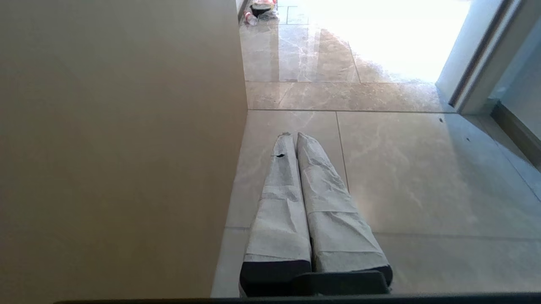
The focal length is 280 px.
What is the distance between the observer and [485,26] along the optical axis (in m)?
1.04

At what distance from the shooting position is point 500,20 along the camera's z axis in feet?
3.22

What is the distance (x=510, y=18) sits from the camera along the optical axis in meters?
0.95

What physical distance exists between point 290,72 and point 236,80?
1.965ft

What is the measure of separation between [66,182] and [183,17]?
0.38 meters

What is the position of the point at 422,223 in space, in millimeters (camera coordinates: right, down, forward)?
(467, 210, 843)

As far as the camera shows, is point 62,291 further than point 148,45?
No

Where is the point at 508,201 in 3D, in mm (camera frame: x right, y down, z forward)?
(775, 149, 891)

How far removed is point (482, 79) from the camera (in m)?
1.10

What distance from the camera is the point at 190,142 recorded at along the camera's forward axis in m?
0.55

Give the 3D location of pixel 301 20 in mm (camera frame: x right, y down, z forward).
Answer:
(237, -1030, 2083)

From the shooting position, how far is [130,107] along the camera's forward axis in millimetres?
337

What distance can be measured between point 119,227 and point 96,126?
0.12 m

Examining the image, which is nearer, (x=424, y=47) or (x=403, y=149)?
(x=403, y=149)

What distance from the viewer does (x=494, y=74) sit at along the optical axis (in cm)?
108.2

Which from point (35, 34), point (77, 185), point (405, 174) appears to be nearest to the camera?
point (35, 34)

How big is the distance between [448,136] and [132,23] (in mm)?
1192

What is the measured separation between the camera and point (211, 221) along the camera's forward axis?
0.71m

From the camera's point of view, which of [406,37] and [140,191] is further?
[406,37]

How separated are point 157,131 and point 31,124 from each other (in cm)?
20.2

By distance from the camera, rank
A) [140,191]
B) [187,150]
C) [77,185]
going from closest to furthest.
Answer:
[77,185], [140,191], [187,150]

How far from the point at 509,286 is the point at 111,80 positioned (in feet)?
3.25

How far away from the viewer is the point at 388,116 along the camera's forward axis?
1.22 metres
